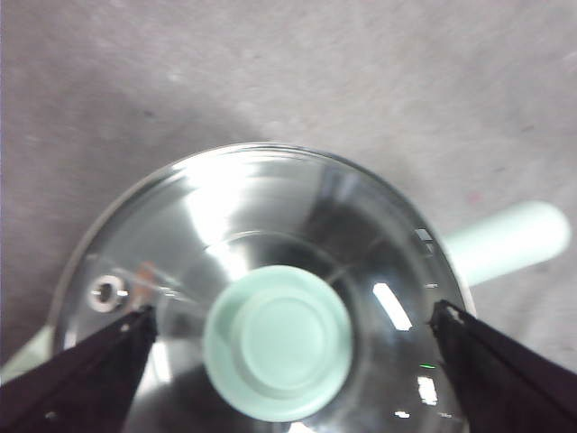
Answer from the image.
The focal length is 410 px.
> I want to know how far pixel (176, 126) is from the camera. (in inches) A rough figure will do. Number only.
13
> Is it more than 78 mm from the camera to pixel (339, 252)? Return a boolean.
True
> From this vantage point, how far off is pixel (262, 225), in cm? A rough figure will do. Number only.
18
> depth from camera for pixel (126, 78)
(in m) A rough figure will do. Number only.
0.33
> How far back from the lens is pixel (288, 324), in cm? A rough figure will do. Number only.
11
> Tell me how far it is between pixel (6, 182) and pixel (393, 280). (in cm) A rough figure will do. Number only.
28
